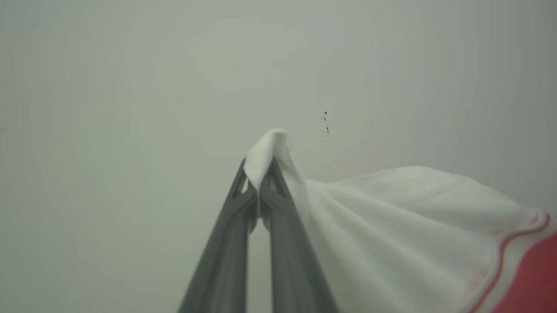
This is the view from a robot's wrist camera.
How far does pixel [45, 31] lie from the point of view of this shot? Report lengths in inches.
13.3 in
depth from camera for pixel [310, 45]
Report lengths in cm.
39.4 cm
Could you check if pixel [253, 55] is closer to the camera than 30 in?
Yes
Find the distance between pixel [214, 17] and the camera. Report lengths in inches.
14.6 in
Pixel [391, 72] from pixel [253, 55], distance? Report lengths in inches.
9.9 in
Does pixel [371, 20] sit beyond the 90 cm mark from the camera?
No
